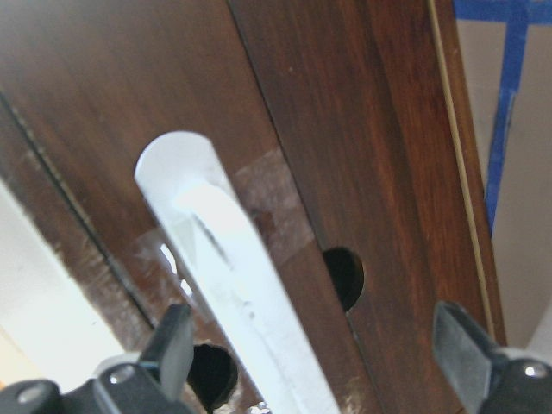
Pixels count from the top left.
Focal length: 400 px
**Report the point-to-point distance between the point at x=479, y=90 and the handle at pixel x=232, y=267.**
6.3 inches.

**What depth does the camera see the point at x=231, y=152 at?**
6.2 inches.

**What's the distance to the handle at pixel x=232, y=267 from the camera position?**
5.0 inches.

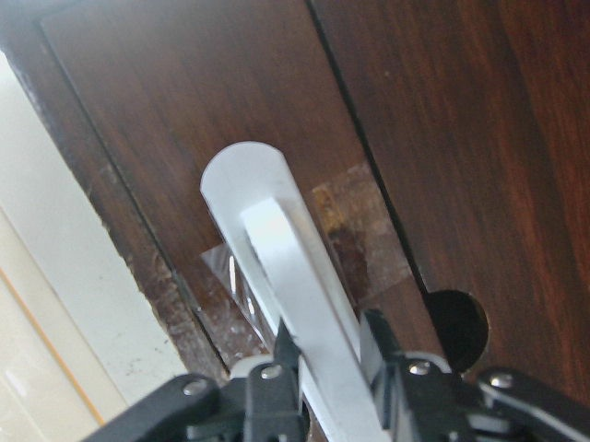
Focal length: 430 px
**Report the point-to-point distance between the dark brown wooden drawer at pixel x=184, y=121 and the point at x=195, y=93.**
0.4 inches.

**What depth does the camera see the dark brown wooden drawer at pixel x=184, y=121 at?**
5.5 inches.

**What's the distance to the point at x=195, y=93 from the camera position?**
5.5 inches.

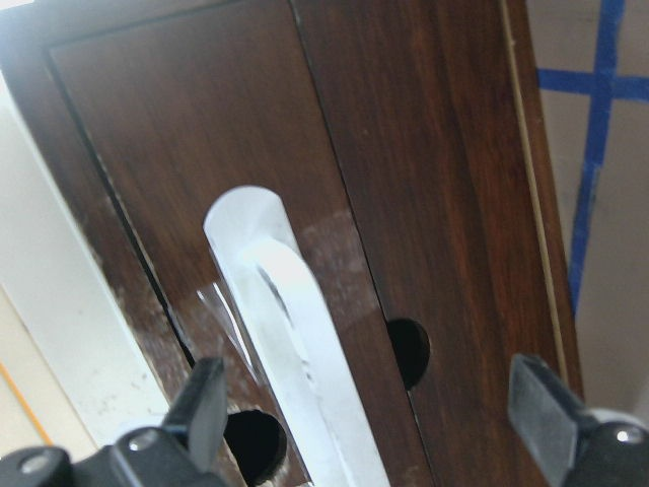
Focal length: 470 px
**Report the point-to-point distance between the long white loop handle at pixel x=295, y=346 and the point at x=620, y=365.**
7.7 inches.

**What depth does the camera see the long white loop handle at pixel x=295, y=346 at?**
6.1 inches.

**What's the distance to the point at x=458, y=48 from the camera position?**
7.9 inches.

